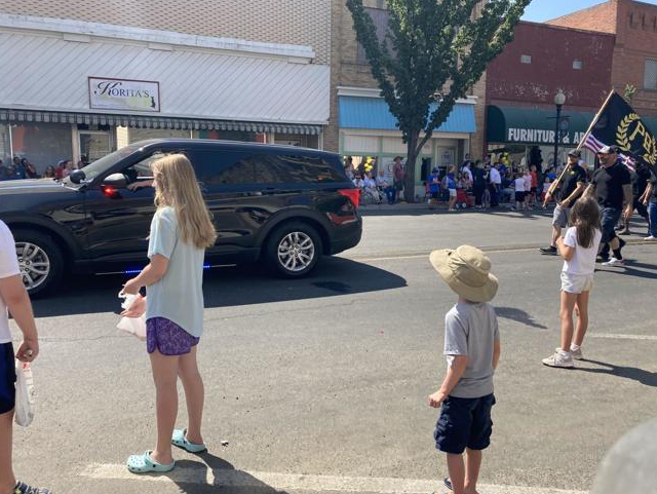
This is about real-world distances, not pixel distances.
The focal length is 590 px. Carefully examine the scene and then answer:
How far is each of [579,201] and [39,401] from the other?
471cm

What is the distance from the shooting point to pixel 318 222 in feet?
28.1

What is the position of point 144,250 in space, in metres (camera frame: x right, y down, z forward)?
(-2.29, 0.04, 7.41)

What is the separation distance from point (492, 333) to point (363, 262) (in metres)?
6.73

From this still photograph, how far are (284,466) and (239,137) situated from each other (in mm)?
20420

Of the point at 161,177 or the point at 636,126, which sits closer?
the point at 161,177

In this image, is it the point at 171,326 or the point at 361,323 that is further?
the point at 361,323

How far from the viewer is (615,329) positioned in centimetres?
639

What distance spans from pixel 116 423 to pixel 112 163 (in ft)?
14.0

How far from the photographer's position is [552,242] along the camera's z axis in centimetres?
1110

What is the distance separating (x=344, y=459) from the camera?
352 cm

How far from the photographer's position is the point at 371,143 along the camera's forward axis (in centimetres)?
2492

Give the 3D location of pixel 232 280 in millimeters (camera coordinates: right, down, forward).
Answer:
(-1328, 469, 8233)

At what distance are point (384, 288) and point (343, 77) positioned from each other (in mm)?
17698

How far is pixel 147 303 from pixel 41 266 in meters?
4.29

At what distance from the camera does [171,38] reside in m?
20.7

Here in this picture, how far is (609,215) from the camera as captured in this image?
948cm

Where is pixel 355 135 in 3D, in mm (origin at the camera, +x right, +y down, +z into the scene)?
(1122, -4615, 24514)

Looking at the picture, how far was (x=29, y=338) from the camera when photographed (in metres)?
2.87

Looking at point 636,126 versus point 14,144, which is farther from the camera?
point 14,144

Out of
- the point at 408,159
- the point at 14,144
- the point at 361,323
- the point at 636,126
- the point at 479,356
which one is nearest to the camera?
the point at 479,356

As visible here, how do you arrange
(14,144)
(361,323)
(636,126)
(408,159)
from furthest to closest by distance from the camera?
(408,159) > (14,144) > (636,126) > (361,323)

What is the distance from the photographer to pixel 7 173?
1810 cm
